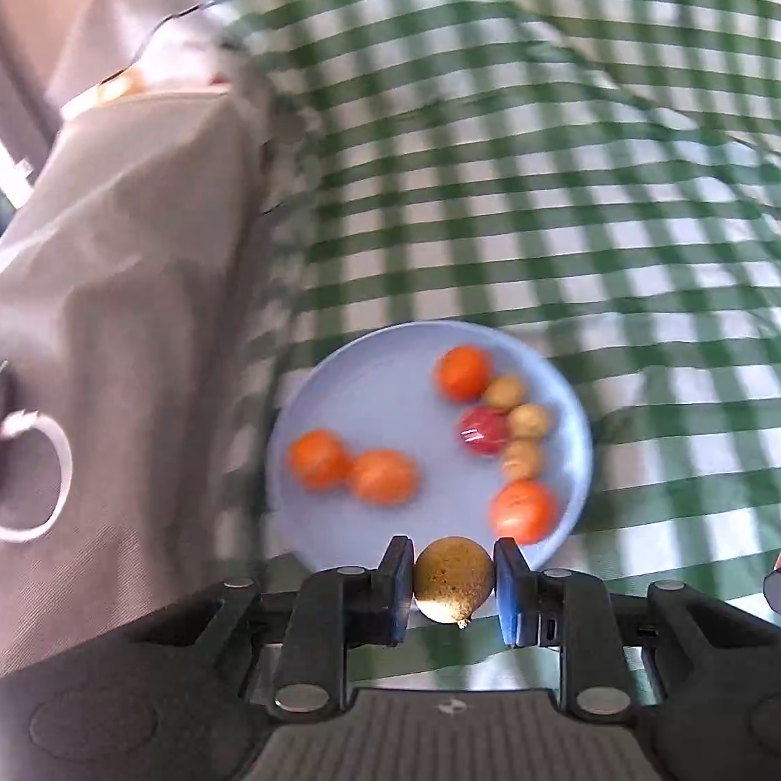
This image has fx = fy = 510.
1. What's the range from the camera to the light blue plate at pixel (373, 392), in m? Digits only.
0.348
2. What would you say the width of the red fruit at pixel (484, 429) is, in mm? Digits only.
31
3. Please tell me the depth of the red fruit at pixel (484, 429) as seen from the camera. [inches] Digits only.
12.4
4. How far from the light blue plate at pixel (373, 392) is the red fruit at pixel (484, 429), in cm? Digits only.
8.5
